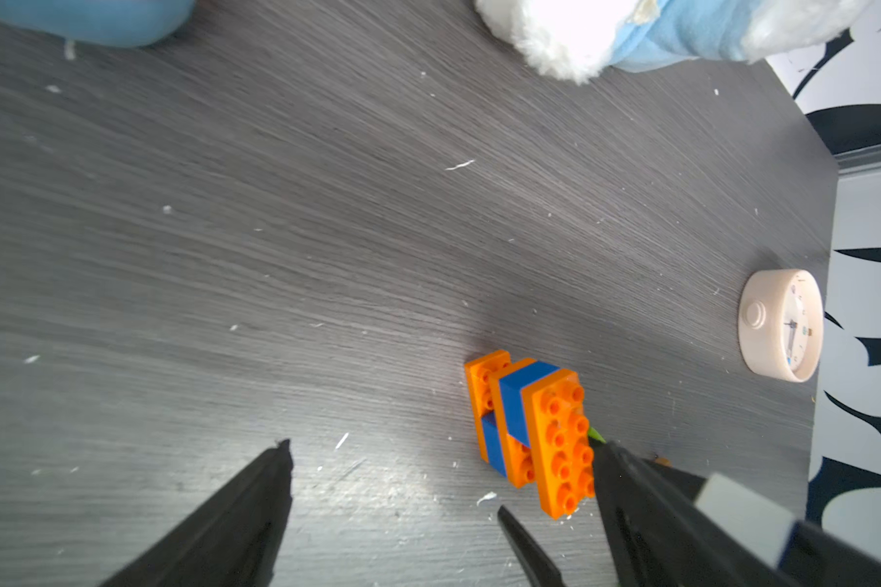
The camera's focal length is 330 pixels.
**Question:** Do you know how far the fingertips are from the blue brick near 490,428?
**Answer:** About 11.9 centimeters.

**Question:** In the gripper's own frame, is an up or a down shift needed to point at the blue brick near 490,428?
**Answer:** Down.

